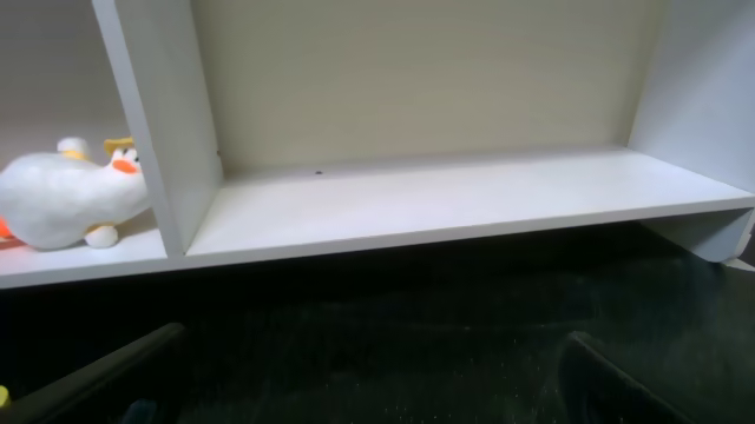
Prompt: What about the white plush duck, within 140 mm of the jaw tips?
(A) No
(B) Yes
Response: A

